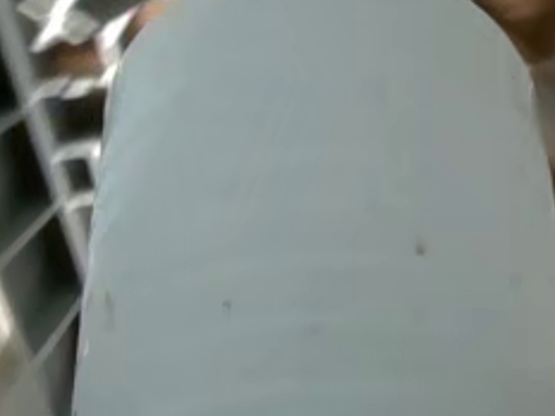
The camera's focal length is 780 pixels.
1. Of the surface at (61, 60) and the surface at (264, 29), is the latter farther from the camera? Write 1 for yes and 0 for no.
0
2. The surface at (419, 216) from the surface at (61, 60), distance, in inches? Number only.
7.2
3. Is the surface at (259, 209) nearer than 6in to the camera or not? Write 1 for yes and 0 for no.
1
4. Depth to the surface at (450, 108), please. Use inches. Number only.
3.6
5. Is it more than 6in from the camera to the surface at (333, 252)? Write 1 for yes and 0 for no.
0
